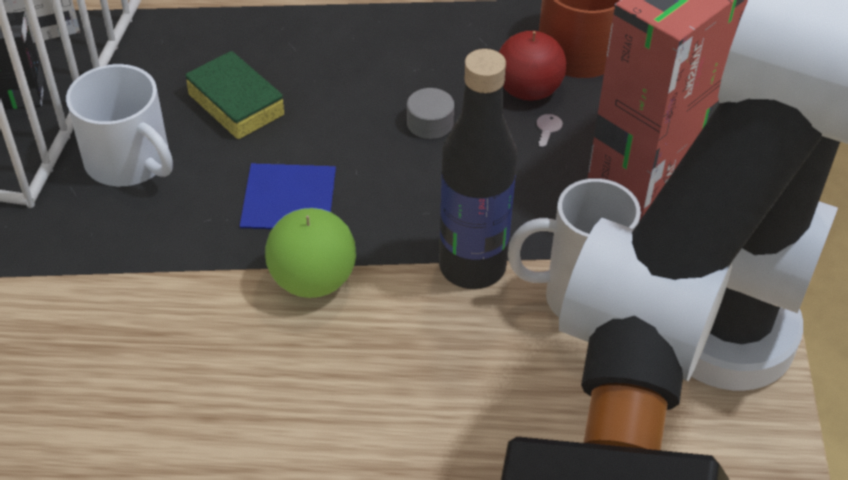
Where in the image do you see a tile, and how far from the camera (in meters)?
[285, 192], 1.154 meters

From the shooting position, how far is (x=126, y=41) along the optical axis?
1298 mm

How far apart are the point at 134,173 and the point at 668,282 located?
0.55 meters

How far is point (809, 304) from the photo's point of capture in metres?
1.85

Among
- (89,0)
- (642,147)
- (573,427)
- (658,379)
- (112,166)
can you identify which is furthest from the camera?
(89,0)

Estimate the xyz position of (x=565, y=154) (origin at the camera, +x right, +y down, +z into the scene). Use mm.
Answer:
(135, -82, 1195)

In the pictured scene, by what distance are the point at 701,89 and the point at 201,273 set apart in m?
0.46

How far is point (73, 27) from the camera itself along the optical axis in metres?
1.30

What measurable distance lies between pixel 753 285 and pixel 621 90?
208 mm

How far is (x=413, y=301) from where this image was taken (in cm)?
107.4

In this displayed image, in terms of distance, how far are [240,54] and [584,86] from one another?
354 millimetres

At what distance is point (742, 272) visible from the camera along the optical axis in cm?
93.0

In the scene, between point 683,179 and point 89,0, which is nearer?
point 683,179

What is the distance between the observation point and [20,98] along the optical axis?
47.97 inches

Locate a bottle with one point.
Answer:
(478, 180)

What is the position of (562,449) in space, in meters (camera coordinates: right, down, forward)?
(0.089, 0.135, 0.804)

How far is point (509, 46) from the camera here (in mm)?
1212

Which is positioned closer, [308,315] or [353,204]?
[308,315]

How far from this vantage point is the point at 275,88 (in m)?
1.21
